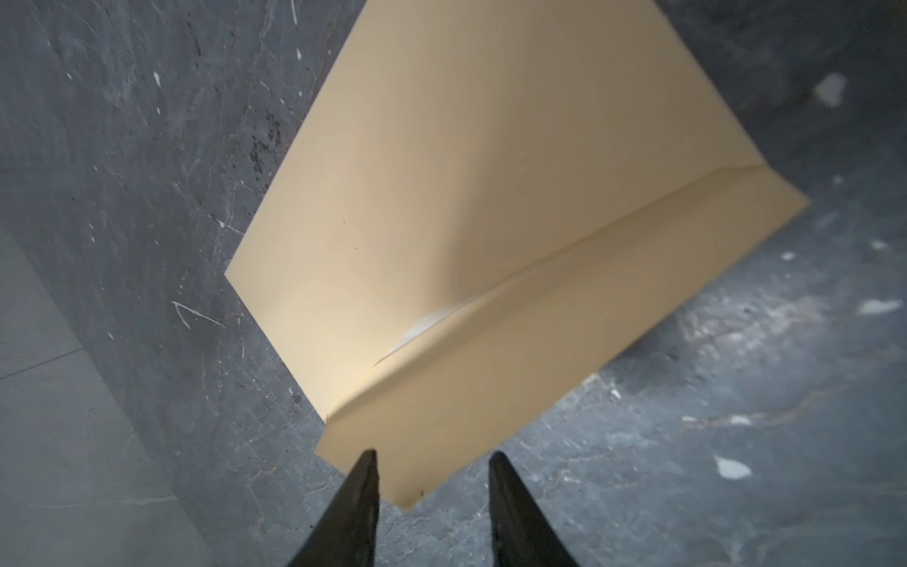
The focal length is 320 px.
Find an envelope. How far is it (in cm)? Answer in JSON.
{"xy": [524, 180], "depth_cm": 10.1}
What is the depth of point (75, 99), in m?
0.23
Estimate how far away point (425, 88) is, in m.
0.11
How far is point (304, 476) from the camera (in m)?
0.24
